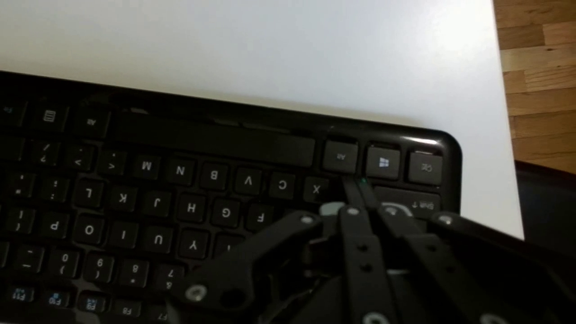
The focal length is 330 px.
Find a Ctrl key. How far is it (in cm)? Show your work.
Location: (425, 168)
Opposite edges: (408, 166), (442, 170)
Size in pixels = √((442 − 408)² + (170 − 166)²) = 34 px
Physical size ≈ 1.9 cm
Depth = focal length × physical size ÷ size in pixels = 330 × 1.9 ÷ 34 = 18.4 cm
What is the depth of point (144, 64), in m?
0.20
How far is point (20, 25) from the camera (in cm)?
20.7
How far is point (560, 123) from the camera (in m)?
0.91
